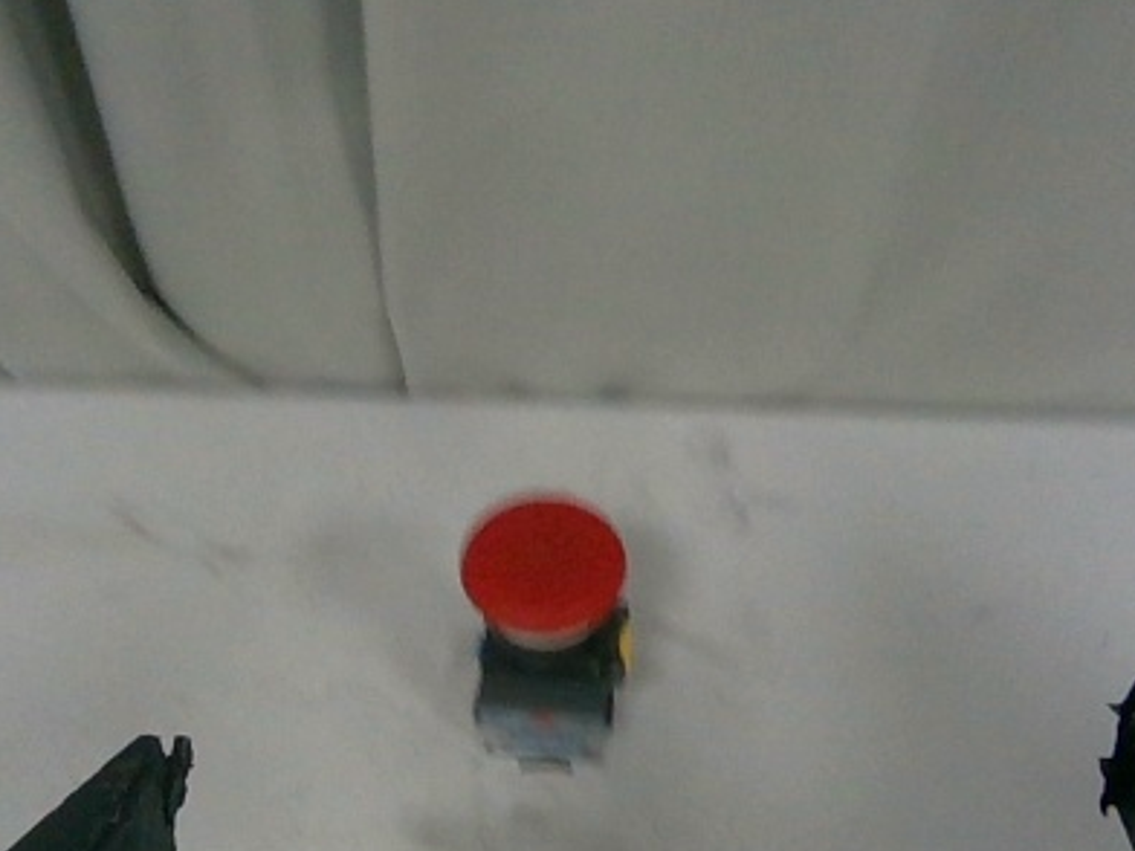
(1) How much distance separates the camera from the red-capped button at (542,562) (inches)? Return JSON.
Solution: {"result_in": 10.4}
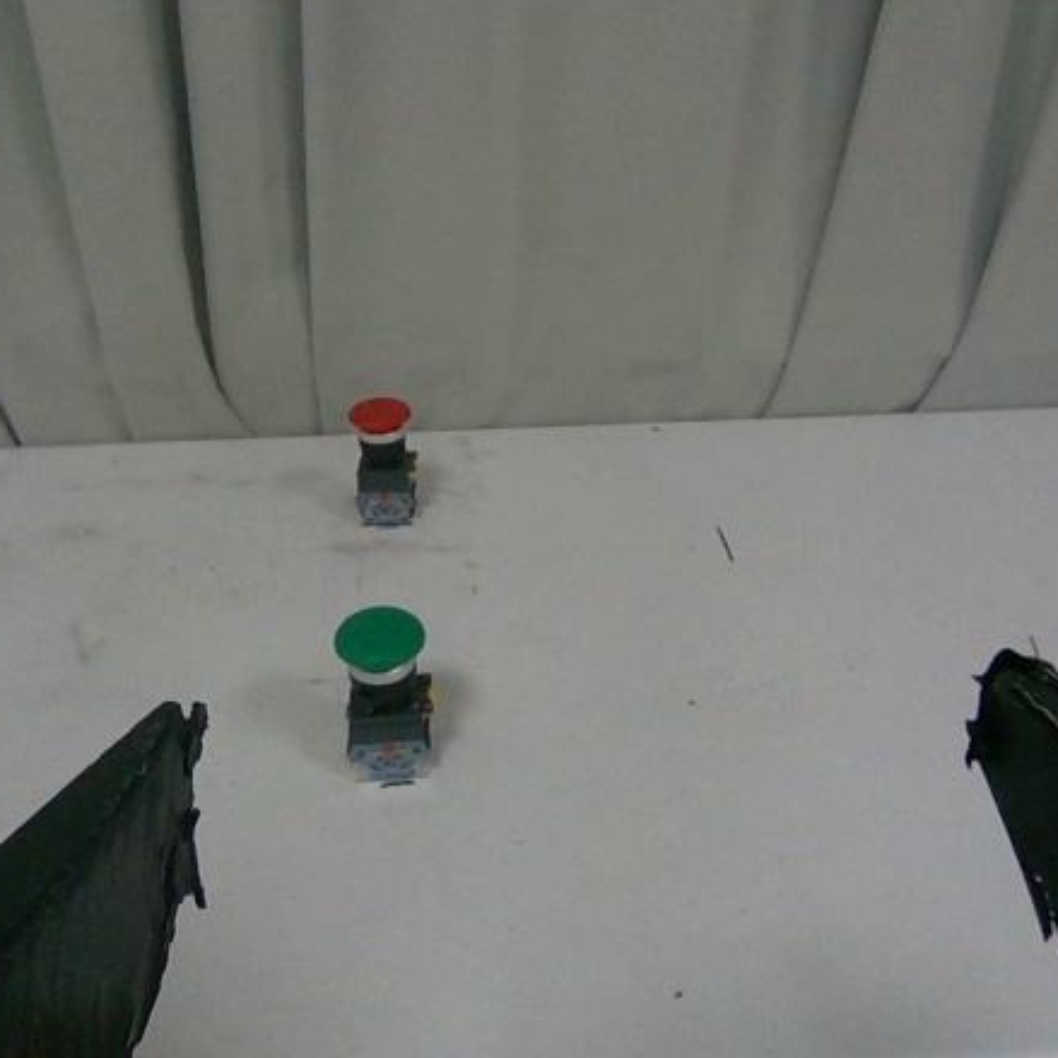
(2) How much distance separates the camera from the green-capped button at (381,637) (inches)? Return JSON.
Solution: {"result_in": 15.6}
